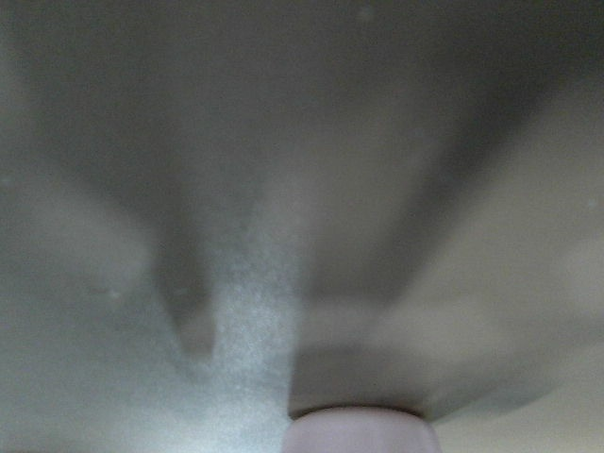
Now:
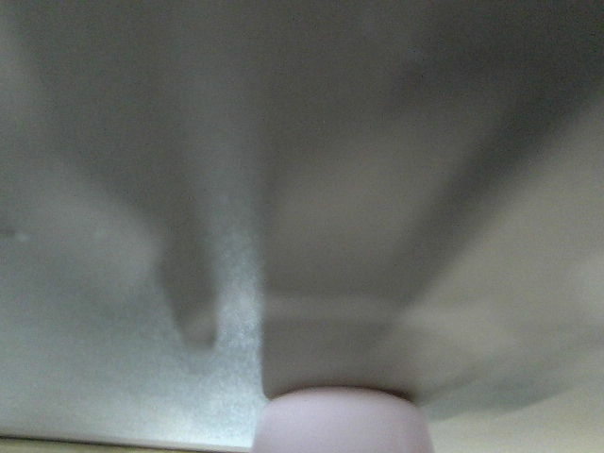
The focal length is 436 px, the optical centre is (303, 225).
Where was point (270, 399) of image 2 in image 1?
[293, 420]
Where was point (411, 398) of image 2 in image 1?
[422, 414]
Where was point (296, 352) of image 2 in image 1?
[324, 378]
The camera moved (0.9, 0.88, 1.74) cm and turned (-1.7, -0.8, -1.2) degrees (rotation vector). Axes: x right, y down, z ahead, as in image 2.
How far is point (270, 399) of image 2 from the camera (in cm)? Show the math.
In image 1: (293, 420)
Lens distortion: small
With the camera's turn undone = (293, 420) rotated by (1.7, 0.8, 1.2) degrees = (295, 404)
Shift in x = 295 − 270 = 25 px
Pixels from centre = 295 − 303 = -8 px
Depth = (focal length × move right − pixels from centre × move ahead) / shift = (436 × 0.9 − (-8) × 1.74) / 25 = (392.4 − (-13.92)) / 25 = 406.32 / 25 = 16.3 cm
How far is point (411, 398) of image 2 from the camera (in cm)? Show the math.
In image 1: (422, 414)
Lens distortion: small
With the camera's turn undone = (422, 414) rotated by (1.7, 0.8, 1.2) degrees = (423, 402)
Shift in x = 423 − 411 = 12 px
Pixels from centre = 423 − 303 = 120 px
Depth = (focal length × move right − pixels from centre × move ahead) / shift = (436 × 0.9 − 120 × 1.74) / 12 = (392.4 − 208.8) / 12 = 183.6 / 12 = 15.3 cm
